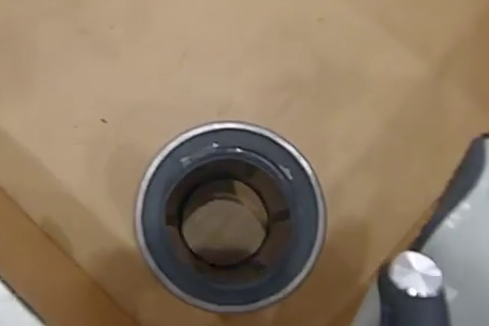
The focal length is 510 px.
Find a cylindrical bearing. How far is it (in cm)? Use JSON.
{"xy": [230, 213], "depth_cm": 20.1}
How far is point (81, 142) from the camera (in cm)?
21.1
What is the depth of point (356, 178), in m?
0.201
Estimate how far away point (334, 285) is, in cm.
19.5
